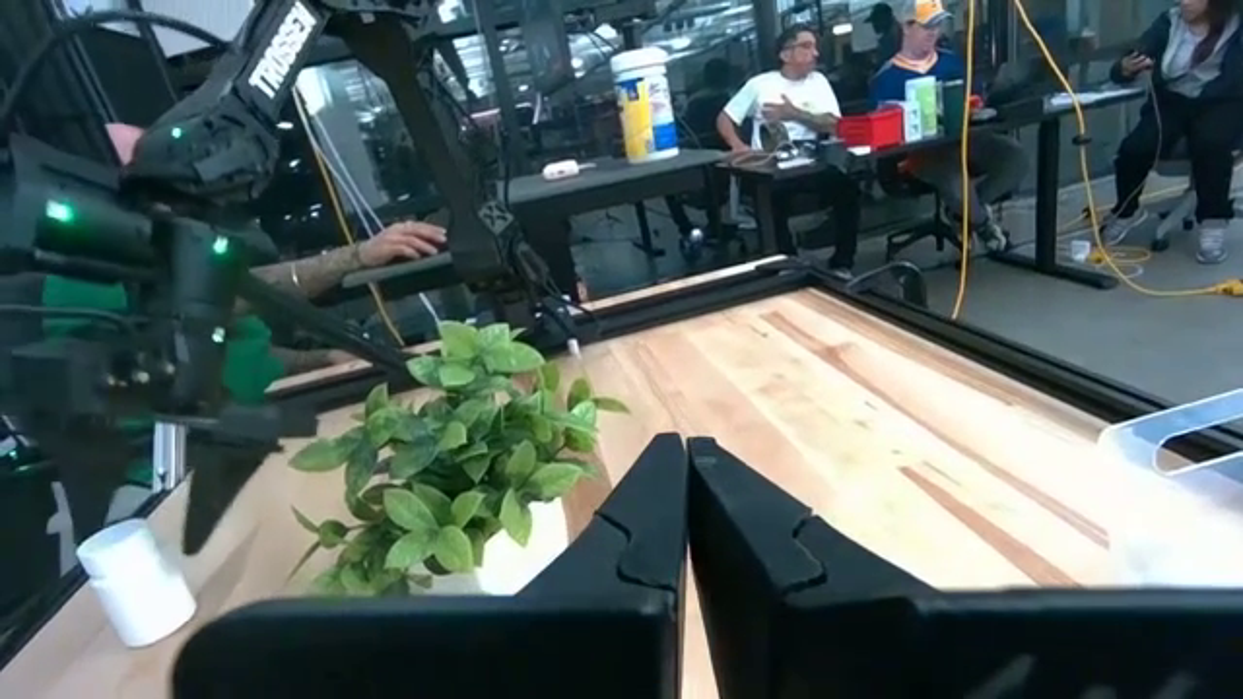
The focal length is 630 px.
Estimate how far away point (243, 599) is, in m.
0.42
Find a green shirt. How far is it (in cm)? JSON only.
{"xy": [74, 290], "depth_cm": 36.0}
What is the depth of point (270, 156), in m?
0.43
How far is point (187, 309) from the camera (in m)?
0.38
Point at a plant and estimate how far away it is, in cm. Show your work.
Pixel: (451, 459)
Edge pixels: (373, 390), (498, 531)
Size in the image = sqrt((498 - 373)^2 + (531 - 390)^2) = 188 px
True size ≈ 8.4 cm
Distance from the camera = focal length * true size / size in the image = 630 * 8.4 / 188 = 28.1 cm
